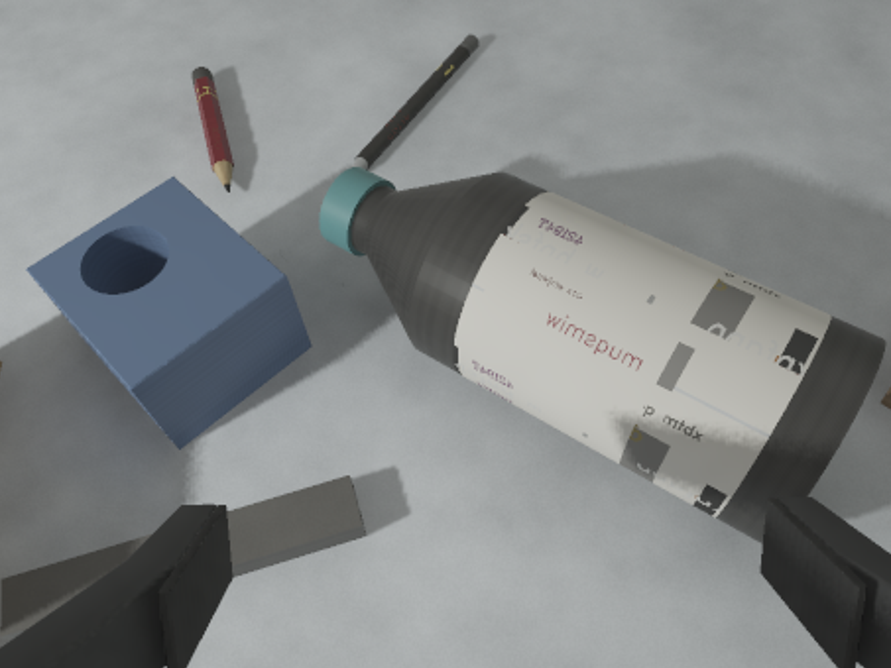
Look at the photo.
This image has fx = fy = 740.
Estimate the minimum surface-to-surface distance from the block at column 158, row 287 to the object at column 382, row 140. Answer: About 66 millimetres.
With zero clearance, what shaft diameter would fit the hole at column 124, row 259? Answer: About 31 millimetres.
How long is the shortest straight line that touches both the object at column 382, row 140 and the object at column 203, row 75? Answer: About 51 millimetres.
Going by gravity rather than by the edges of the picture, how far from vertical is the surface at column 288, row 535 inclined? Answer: About 89°.
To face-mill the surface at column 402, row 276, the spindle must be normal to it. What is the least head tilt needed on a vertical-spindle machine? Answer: About 64°.
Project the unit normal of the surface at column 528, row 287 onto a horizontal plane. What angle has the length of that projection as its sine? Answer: About 30°.
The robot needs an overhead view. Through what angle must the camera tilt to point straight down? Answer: About 34°.
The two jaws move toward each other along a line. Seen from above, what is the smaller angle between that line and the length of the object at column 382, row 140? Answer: About 58°.
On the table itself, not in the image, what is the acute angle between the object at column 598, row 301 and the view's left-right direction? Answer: About 35°.
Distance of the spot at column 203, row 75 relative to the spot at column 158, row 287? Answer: About 163 millimetres.
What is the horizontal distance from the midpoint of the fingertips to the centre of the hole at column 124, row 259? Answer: About 171 millimetres.
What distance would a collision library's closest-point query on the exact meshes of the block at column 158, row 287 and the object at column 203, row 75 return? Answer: About 30 millimetres.
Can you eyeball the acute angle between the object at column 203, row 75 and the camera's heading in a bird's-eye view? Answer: About 14°.
